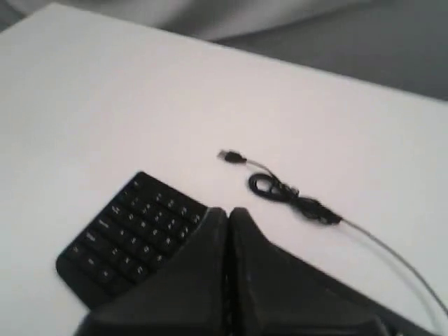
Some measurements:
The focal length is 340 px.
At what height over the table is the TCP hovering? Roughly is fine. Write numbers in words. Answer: twenty-four centimetres
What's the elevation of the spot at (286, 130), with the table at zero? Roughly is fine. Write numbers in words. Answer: zero centimetres
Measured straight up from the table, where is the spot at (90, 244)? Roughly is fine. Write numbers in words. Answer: two centimetres
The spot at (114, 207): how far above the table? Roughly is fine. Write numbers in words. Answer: two centimetres
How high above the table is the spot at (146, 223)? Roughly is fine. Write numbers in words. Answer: two centimetres
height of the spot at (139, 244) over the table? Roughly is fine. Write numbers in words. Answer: two centimetres
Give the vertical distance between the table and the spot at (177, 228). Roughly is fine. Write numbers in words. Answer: two centimetres
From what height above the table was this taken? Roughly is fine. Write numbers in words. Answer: thirty-five centimetres
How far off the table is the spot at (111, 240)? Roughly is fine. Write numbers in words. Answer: two centimetres
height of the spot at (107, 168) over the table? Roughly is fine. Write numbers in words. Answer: zero centimetres
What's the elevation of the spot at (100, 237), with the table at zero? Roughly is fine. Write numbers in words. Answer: two centimetres
